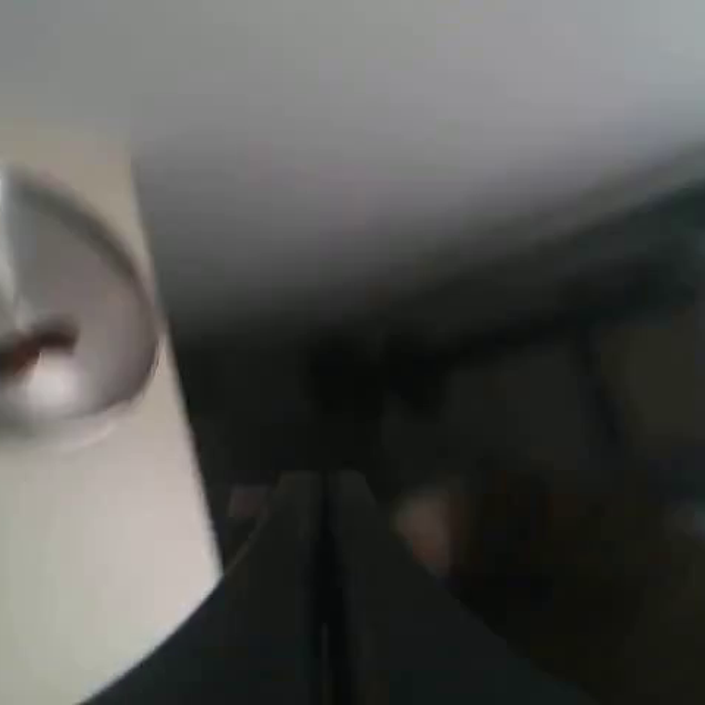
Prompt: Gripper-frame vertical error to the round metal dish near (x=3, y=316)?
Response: down by 3.0 in

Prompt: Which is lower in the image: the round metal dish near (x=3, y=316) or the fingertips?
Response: the fingertips

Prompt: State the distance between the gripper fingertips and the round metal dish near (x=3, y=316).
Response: 14.8 in

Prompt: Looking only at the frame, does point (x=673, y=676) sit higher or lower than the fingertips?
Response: lower

